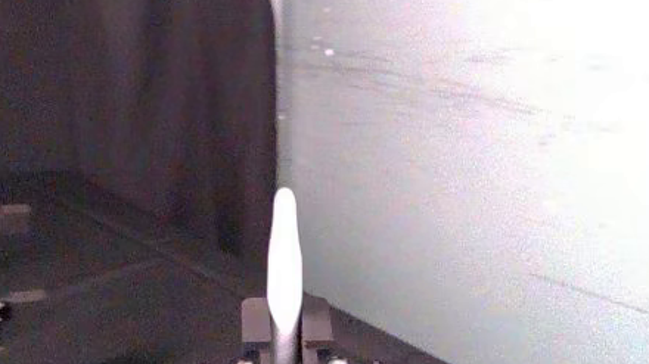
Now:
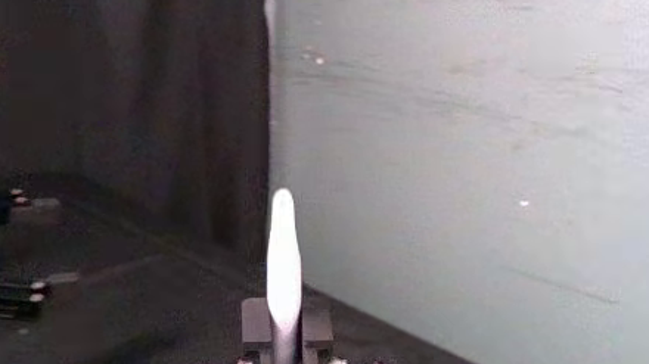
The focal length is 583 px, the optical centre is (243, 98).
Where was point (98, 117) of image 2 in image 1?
[95, 113]
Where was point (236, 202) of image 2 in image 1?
[242, 202]
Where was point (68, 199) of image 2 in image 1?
[57, 202]
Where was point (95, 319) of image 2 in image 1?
[74, 334]
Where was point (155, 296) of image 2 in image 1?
[143, 308]
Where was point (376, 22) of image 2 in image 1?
[388, 9]
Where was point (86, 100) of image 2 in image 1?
[82, 96]
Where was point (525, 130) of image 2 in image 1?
[552, 124]
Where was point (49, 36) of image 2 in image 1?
[42, 28]
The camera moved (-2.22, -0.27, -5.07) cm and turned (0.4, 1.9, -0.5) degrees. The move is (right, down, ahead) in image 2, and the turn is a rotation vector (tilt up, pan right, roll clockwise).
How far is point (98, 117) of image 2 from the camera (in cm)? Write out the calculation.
Match in image 1: (95, 113)
Lens distortion: small
Without the rotation = (95, 113) rotated by (-0.4, -1.9, 0.5) degrees = (74, 116)
Disparity in x = 74 − 98 = -24 px
Pixels from centre = 74 − 243 = -169 px
Depth = (focal length × move right − pixels from centre × move ahead) ÷ disparity = (583 × (-2.22) − (-169) × (-5.07)) ÷ (-24) = (-1294.26 − 856.83) ÷ (-24) = -2151.09 ÷ (-24) = 89.6 cm
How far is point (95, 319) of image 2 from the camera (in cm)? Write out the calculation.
Match in image 1: (74, 334)
Lens distortion: small
Without the rotation = (74, 334) rotated by (-0.4, -1.9, 0.5) degrees = (50, 340)
Disparity in x = 50 − 95 = -45 px
Pixels from centre = 50 − 243 = -193 px
Depth = (focal length × move right − pixels from centre × move ahead) ÷ disparity = (583 × (-2.22) − (-193) × (-5.07)) ÷ (-45) = (-1294.26 − 978.51) ÷ (-45) = -2272.77 ÷ (-45) = 50.5 cm
